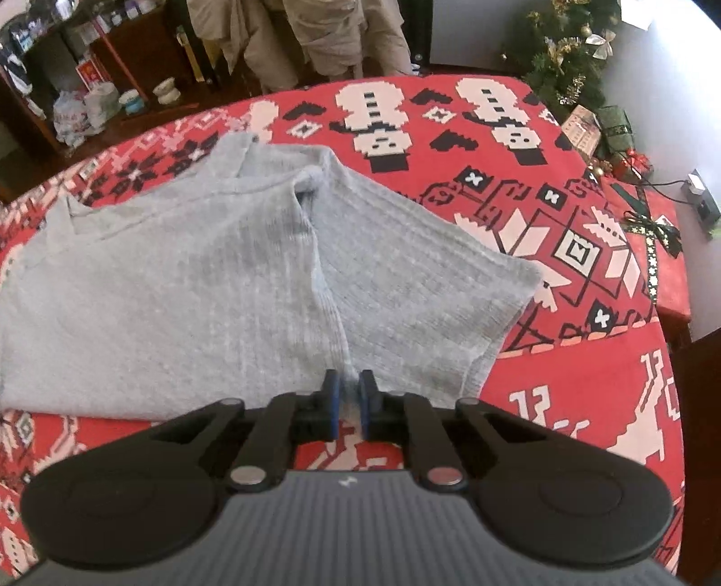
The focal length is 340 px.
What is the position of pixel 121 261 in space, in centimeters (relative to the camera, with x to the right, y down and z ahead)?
(-18.7, -3.0, 23.1)

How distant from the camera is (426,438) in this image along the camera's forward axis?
0.070 meters

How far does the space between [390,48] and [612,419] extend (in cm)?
91.8

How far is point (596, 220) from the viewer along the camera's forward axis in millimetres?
215

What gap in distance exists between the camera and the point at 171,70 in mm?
1201

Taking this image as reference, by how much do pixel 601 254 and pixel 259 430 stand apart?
26.1cm

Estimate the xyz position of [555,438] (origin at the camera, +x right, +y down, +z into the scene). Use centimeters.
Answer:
(4.8, 3.3, 6.2)

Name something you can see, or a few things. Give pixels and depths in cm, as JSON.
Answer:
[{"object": "decorated tree", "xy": [572, 54], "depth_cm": 66.9}]

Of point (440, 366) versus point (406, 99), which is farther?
point (406, 99)

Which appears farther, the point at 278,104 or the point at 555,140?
the point at 278,104

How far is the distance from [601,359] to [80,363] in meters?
0.387

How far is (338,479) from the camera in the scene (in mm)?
56

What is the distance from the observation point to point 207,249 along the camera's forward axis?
0.224 meters

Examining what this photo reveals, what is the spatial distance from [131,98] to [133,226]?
1688 millimetres

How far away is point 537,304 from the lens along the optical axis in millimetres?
195

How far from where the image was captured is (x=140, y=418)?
0.607 feet

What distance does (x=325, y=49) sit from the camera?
0.693m

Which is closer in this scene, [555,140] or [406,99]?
[555,140]
